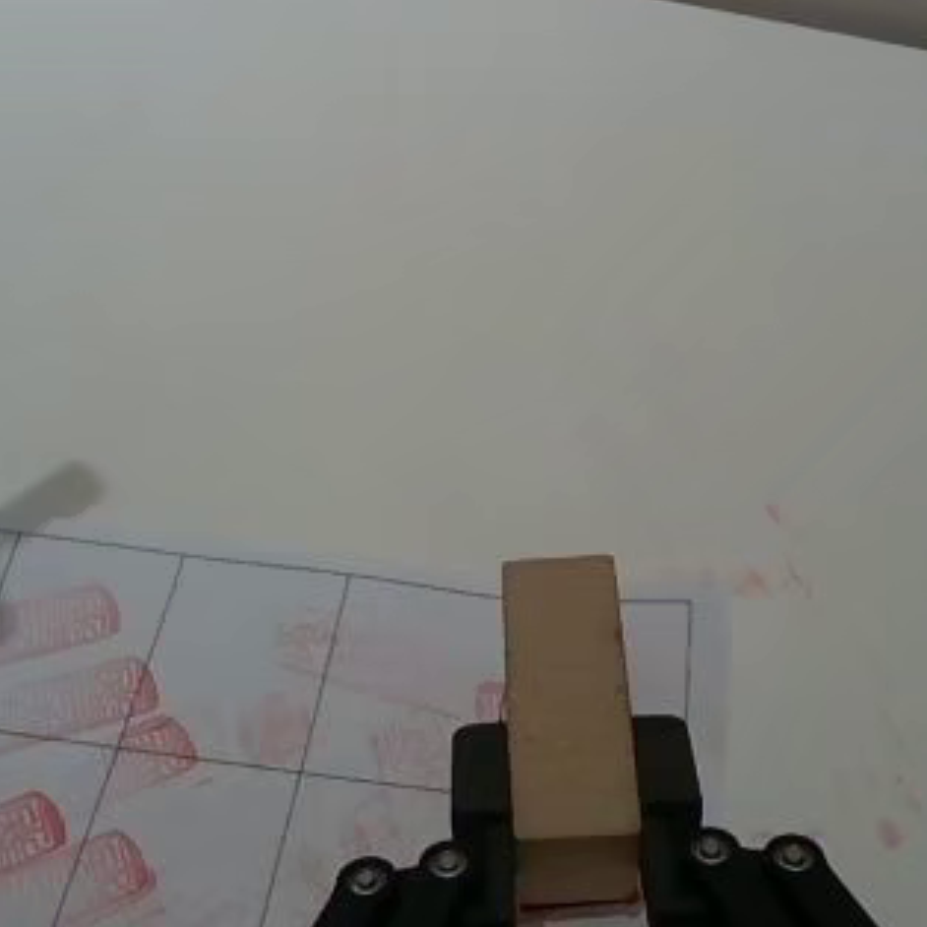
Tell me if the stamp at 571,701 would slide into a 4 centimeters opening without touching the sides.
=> yes
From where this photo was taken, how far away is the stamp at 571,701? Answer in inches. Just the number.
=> 6.5
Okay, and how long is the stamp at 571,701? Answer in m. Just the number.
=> 0.050
